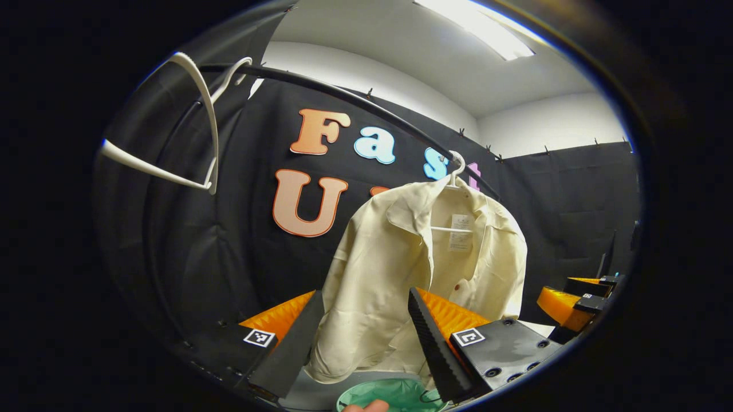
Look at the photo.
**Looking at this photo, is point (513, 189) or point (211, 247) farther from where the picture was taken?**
The farther one is point (513, 189).

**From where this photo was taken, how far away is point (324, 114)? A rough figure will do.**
84 cm from the camera.

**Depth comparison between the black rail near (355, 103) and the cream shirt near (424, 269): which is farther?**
The farther one is the cream shirt.

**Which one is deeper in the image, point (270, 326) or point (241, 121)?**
It would be point (241, 121).

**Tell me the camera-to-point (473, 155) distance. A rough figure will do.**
Point (473, 155) sits about 112 cm away.

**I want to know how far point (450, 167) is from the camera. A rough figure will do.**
Looks like 103 cm.

